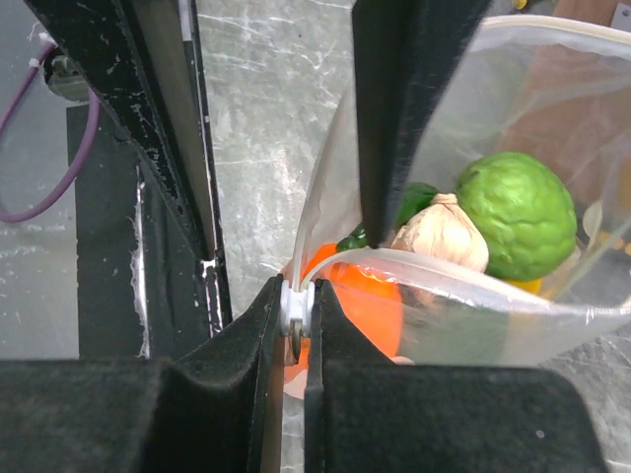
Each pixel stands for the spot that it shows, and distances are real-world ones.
(1) Distance, point [616, 342] to point [74, 355]?
Solution: 46.9 cm
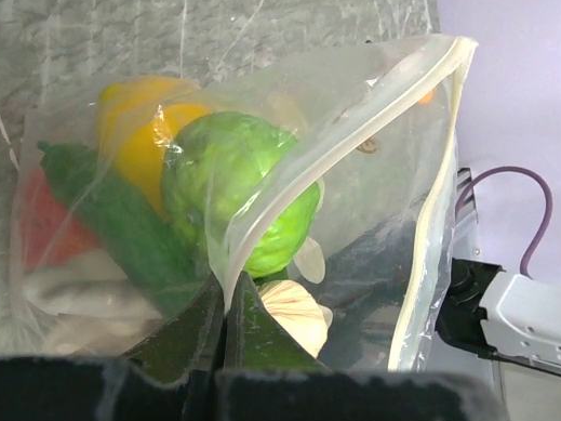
(2) Distance, point [448, 295] to point [533, 0]?
Solution: 40.5 cm
